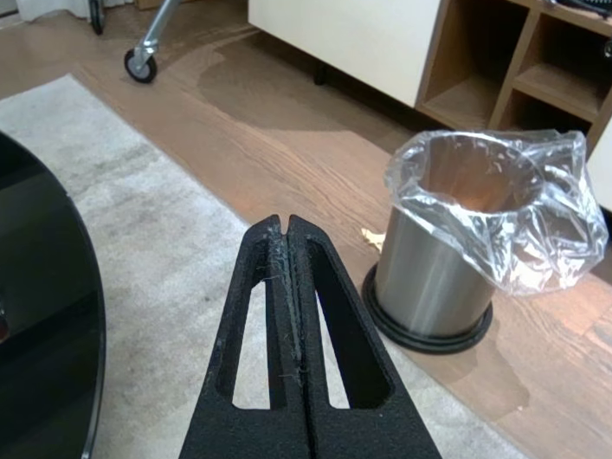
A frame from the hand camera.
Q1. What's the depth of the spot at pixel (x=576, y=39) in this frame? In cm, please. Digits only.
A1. 122.7

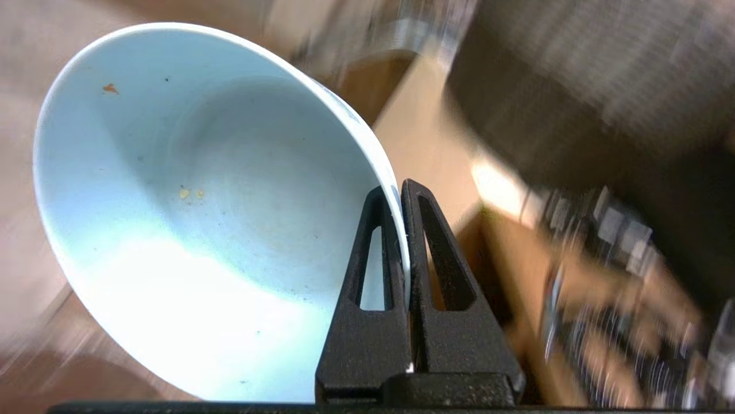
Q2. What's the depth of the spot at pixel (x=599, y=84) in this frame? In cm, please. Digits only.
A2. 45.2

